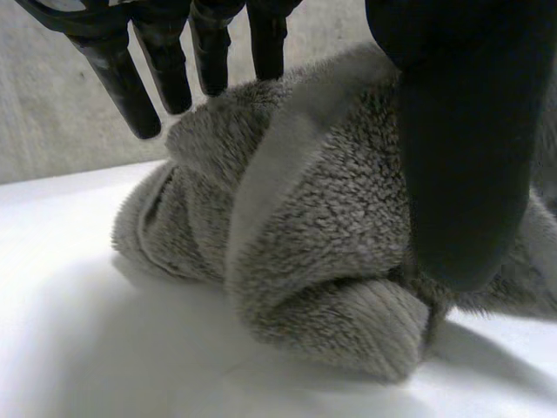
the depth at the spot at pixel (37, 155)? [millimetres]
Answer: 523 mm.
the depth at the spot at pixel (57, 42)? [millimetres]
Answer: 507 mm.
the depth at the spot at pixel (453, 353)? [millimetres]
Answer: 222 mm.
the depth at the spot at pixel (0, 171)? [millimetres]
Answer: 498 mm.
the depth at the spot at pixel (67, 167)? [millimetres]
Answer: 550 mm.
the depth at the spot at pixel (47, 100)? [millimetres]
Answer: 515 mm.
